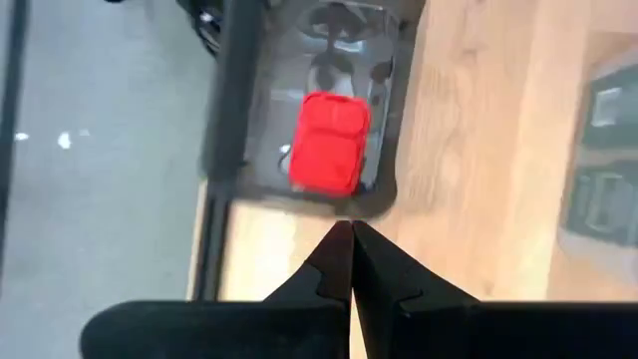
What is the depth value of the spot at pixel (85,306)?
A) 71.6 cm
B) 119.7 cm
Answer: B) 119.7 cm
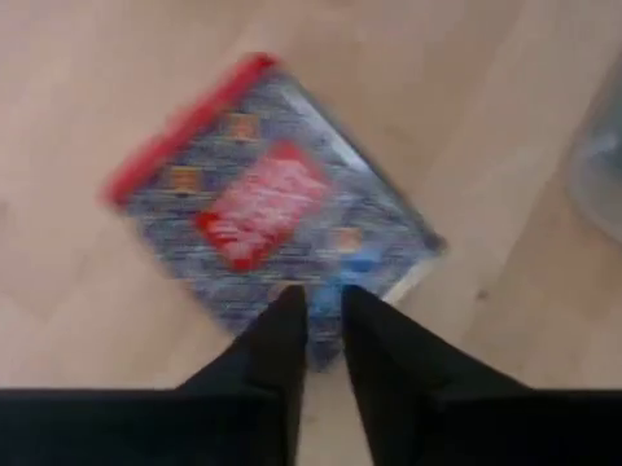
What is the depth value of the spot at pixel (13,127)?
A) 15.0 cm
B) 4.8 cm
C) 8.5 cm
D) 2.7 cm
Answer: A) 15.0 cm
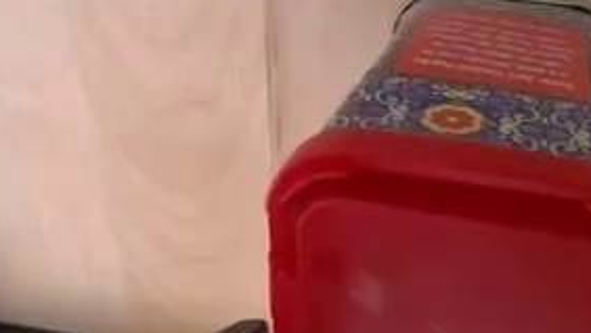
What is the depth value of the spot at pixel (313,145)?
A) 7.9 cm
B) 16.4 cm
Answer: A) 7.9 cm
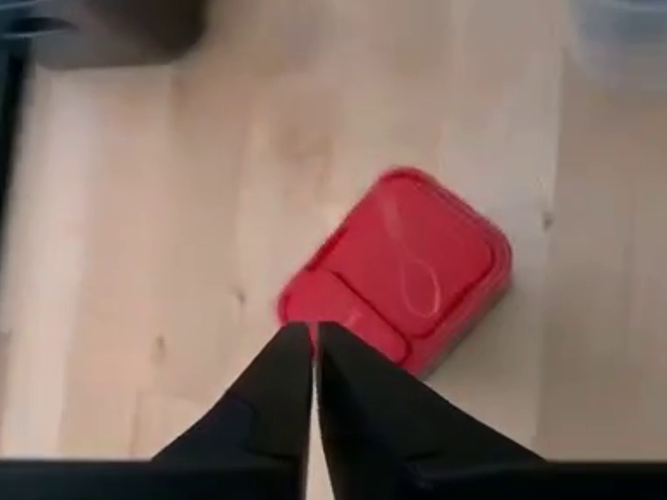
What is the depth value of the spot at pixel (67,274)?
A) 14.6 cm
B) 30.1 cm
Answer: B) 30.1 cm
